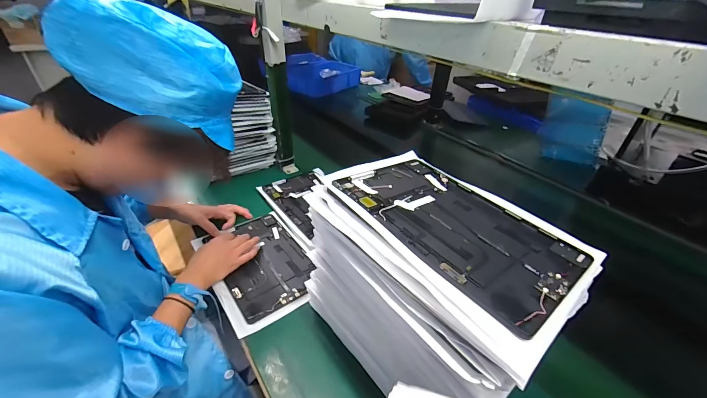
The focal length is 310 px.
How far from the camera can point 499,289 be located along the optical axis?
0.27 meters

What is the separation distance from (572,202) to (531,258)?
0.84 metres

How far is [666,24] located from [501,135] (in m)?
1.19

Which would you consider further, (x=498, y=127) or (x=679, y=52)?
(x=498, y=127)

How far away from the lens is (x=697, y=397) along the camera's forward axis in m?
0.65

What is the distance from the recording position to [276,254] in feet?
2.21

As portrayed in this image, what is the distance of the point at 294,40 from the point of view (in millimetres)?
2176

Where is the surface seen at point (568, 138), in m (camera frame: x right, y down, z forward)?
(0.767, -0.216, 1.095)

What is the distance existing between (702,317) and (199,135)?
3.378 feet

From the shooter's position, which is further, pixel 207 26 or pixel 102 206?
pixel 207 26

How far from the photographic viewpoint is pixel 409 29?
45.1 centimetres

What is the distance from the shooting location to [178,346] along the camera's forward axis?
19.02 inches

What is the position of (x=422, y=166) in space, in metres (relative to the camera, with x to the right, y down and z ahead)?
(0.104, -0.049, 0.464)

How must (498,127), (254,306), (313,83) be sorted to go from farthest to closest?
1. (313,83)
2. (498,127)
3. (254,306)

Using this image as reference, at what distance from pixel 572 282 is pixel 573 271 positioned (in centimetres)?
1.8

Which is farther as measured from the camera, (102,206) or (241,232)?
(241,232)

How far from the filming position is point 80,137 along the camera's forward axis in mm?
395

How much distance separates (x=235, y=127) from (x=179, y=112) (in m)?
0.44

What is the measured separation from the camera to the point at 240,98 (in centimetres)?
83.4

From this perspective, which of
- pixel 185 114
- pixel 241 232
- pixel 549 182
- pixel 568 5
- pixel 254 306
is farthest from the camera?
pixel 549 182

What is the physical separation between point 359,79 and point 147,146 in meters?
1.56

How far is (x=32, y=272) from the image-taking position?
32.5cm

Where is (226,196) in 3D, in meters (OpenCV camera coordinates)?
(-0.375, -0.006, 0.901)
